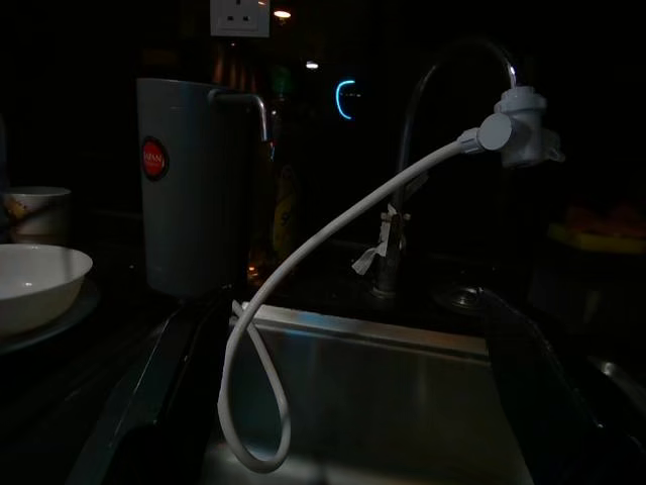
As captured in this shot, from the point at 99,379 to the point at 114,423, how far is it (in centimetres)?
37.4

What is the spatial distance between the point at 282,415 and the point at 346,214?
0.237 meters

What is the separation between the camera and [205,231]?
46.9 cm

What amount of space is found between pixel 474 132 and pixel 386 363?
27.7 centimetres

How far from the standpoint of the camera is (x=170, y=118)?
0.425 metres

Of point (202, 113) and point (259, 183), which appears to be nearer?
point (202, 113)

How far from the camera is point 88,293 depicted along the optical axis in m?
0.416

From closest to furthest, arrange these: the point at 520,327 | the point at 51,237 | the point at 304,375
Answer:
the point at 520,327 < the point at 304,375 < the point at 51,237

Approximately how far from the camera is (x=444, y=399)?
0.470 m

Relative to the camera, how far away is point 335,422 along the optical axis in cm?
50.0

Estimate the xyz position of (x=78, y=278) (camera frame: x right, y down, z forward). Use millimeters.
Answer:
(-223, 36, 372)

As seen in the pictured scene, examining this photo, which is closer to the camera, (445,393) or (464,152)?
(464,152)

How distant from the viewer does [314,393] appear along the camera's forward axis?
49.7 cm

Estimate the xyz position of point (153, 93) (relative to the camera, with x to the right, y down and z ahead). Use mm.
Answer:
(-176, -151, 425)

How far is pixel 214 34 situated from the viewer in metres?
0.548

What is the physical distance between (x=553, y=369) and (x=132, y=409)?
7.4cm

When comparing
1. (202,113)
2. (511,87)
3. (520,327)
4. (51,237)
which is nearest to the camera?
(520,327)

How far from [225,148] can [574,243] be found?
406mm

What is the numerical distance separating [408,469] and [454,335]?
0.565 ft

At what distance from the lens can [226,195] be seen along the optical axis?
47.0 cm

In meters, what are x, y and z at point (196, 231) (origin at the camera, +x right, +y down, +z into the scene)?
(-0.144, -0.007, 0.464)

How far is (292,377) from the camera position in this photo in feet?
1.633

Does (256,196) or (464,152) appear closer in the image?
(464,152)
